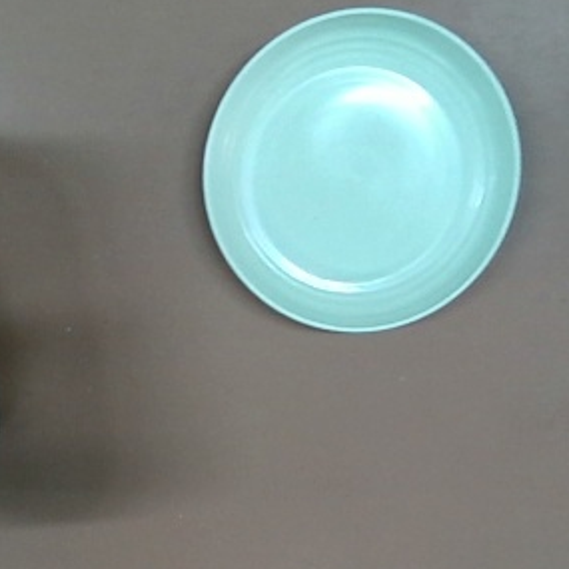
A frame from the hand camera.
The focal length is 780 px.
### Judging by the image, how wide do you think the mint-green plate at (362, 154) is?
7.9 inches

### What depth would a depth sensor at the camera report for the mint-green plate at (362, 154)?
19.6 inches

